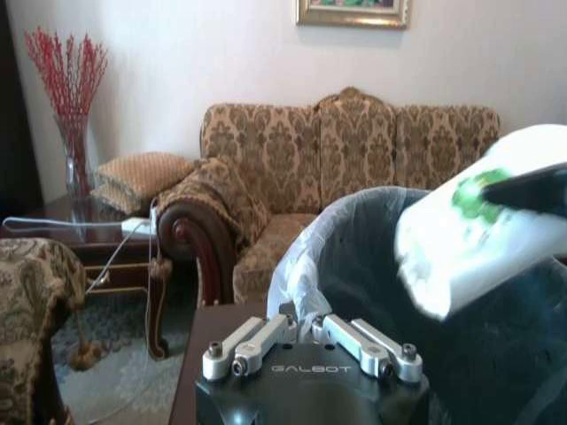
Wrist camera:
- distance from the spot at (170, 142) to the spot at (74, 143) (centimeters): 57
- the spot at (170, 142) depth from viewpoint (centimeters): 207
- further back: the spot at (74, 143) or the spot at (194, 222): spot at (74, 143)
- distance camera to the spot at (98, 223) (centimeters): 151
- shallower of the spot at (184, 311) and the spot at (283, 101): spot at (184, 311)
